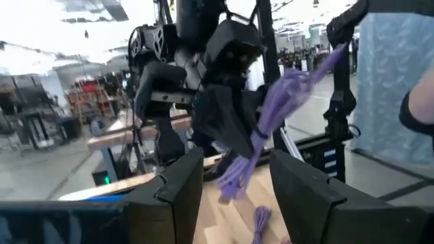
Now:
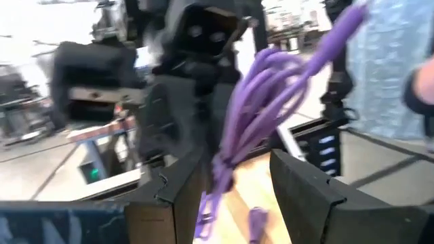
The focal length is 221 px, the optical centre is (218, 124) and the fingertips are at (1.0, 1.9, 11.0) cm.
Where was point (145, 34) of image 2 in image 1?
[177, 54]
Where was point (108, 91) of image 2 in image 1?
[173, 95]
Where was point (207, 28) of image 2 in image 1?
[236, 53]
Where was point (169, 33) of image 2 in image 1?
[213, 56]
